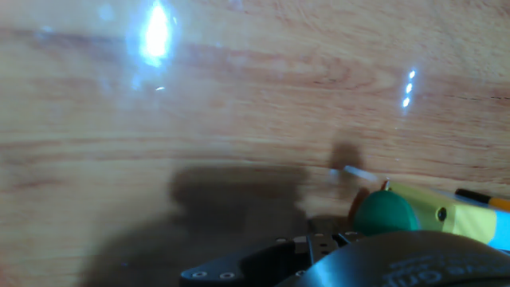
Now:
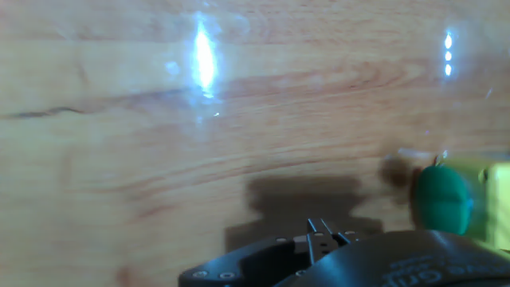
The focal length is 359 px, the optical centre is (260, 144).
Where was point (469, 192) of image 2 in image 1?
[420, 226]
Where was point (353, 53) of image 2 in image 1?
[326, 44]
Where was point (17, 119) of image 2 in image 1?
out of view
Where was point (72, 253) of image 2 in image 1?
out of view
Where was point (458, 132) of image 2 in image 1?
[415, 157]
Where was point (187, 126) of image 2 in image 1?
[111, 86]
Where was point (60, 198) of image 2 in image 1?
out of view
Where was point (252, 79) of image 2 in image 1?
[203, 47]
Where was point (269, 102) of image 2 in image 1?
[219, 79]
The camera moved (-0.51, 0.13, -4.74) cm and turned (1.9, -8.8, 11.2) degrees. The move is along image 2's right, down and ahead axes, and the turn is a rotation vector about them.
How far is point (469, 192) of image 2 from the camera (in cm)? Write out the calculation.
Same point in image 1: (420, 226)
Lens distortion: small
Corrected for the turn = (420, 226) rotated by (-1.9, 8.8, -11.2) degrees = (509, 205)
Shift in x = 509 - 469 = 40 px
Pixels from centre = 509 - 260 = 249 px
Depth = (focal length × move right - pixels from centre × move ahead) / shift = (359 × (-0.51) - 249 × (-4.74)) / 40 = (-183.09 - (-1180.26)) / 40 = 997.17 / 40 = 24.9 cm
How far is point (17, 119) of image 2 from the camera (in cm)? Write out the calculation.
Same point in image 1: out of view, so can't triangulate
Depth ≈ 28.3 cm
